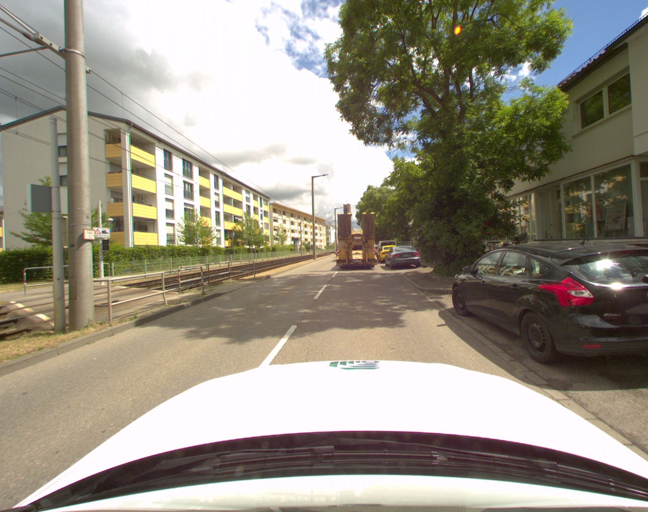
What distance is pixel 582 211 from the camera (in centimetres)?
1068

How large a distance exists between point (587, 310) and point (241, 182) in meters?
57.6

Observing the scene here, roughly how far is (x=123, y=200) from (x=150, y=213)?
10.8 ft

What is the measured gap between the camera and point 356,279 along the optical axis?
13.9 meters

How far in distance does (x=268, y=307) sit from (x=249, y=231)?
4487cm

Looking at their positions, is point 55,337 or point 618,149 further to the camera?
point 618,149

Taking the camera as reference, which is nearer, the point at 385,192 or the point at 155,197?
the point at 155,197

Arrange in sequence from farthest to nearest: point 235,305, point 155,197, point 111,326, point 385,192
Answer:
point 385,192, point 155,197, point 235,305, point 111,326

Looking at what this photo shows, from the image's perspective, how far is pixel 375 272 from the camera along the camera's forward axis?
1667 centimetres

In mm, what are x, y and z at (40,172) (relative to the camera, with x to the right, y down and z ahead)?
(-26298, -7809, 31044)

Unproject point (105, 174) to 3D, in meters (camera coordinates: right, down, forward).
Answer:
(-20.22, -7.59, 30.39)

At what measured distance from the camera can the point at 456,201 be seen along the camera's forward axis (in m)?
11.2

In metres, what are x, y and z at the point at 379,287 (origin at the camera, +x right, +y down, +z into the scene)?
(2.07, 1.11, 11.08)

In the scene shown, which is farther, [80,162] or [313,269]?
[313,269]

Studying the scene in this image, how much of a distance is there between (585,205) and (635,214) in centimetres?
281

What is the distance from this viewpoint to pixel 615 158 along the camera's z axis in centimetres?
903

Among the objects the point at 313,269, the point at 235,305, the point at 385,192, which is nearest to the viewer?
the point at 235,305

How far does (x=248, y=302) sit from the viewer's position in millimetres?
8675

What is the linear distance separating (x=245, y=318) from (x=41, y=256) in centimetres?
2347

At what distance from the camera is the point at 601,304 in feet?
10.1

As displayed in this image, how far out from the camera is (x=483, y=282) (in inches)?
199

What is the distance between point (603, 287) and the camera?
10.1ft

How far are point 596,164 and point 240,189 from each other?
54462 millimetres
